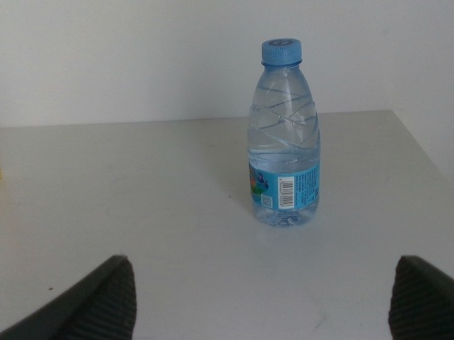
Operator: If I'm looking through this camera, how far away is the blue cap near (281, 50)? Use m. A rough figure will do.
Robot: 0.32 meters.
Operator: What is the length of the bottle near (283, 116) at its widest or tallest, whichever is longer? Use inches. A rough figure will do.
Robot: 7 inches.
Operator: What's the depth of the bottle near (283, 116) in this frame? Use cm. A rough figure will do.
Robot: 35 centimeters.
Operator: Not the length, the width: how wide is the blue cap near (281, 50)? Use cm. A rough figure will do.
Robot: 3 centimeters.
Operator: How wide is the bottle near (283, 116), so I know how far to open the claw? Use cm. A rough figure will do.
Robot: 6 centimeters.
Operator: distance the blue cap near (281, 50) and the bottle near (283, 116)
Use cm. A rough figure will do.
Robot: 5 centimeters.
